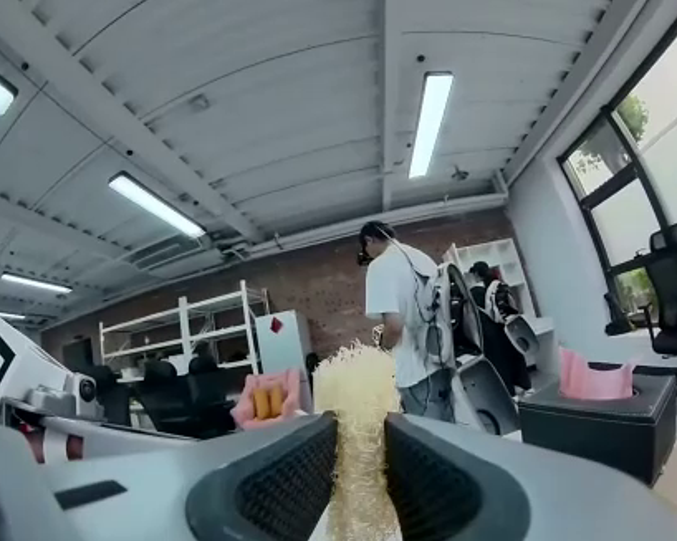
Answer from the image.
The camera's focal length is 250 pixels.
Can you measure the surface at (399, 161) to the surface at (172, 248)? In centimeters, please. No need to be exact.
I get 328 centimeters.
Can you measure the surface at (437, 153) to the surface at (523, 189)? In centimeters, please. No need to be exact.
I get 143 centimeters.
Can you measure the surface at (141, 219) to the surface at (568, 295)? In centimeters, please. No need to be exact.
I get 534 centimeters.
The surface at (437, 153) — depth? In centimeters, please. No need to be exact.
Depth: 273 centimeters.
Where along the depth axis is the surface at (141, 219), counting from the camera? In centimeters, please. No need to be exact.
Somewhere near 270 centimeters.
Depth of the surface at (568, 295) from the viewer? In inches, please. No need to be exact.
Depth: 92 inches.
